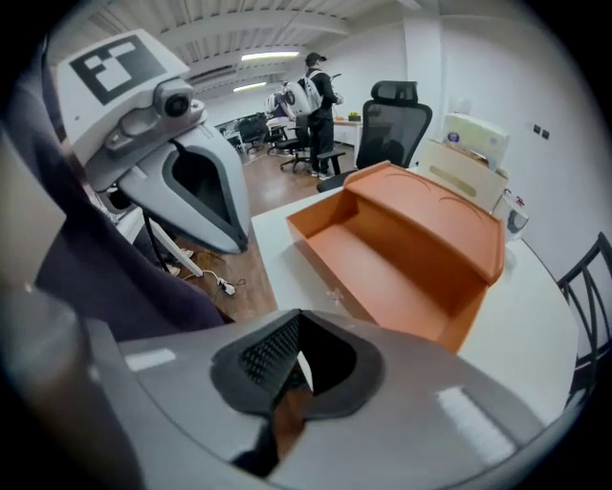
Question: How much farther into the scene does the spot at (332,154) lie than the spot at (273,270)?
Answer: 0.833 m

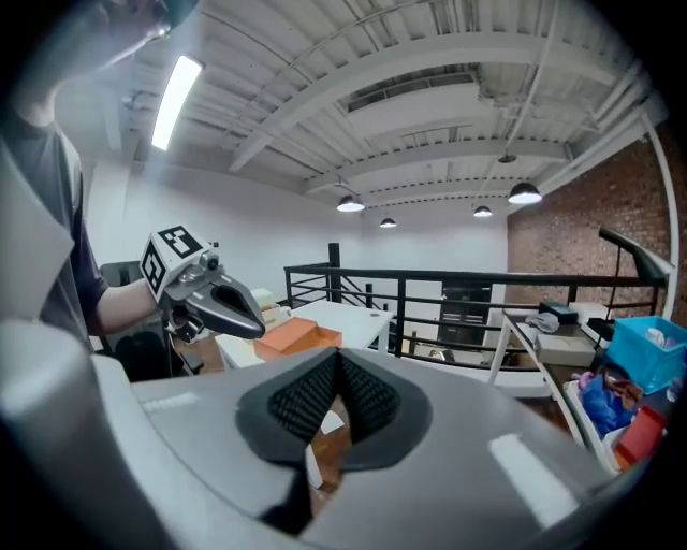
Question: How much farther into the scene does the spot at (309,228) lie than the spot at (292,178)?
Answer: 0.602 m

